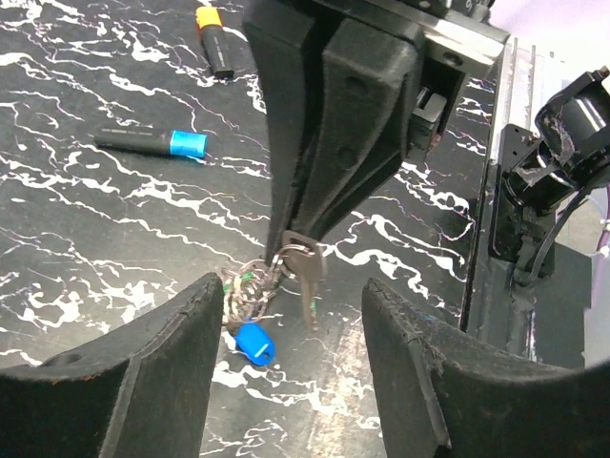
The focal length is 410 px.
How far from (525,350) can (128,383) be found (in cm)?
40.5

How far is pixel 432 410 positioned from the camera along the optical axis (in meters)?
0.072

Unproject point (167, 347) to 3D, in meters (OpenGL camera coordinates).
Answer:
(-0.029, -0.025, -0.086)

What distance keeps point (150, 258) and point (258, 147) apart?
0.162m

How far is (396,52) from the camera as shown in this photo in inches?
4.17

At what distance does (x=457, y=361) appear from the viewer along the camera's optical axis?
0.235 feet

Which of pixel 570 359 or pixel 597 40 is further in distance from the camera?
pixel 597 40

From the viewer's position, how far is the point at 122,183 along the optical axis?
382mm

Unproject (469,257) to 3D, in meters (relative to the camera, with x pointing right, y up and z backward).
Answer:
(0.167, -0.029, -0.420)

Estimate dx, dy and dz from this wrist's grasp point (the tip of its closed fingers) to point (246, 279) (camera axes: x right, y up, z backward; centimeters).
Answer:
(-2.5, -0.6, -6.1)

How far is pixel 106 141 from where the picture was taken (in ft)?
1.283

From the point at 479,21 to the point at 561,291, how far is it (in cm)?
39.9

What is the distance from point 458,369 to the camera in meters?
0.065

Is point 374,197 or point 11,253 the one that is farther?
point 374,197

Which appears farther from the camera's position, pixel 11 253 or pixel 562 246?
pixel 562 246

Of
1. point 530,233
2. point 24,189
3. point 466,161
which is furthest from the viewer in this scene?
point 466,161

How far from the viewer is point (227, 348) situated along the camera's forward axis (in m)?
0.331

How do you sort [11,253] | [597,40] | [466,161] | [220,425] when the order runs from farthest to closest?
[597,40] > [466,161] > [11,253] > [220,425]

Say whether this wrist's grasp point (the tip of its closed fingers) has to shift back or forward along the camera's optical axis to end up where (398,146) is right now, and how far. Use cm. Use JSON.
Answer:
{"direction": "forward", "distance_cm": 2.2}

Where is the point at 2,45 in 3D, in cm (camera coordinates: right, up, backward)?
(-32.4, 19.7, -43.2)

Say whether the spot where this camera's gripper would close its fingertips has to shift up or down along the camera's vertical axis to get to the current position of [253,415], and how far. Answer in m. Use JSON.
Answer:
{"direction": "down", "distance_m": 0.123}

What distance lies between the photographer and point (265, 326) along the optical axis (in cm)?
34.6

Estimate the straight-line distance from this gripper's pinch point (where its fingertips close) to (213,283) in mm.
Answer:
30

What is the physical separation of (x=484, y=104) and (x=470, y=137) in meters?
0.070

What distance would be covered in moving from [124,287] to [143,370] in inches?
11.53

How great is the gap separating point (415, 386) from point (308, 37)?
0.093 metres

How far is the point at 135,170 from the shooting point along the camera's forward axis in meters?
0.392
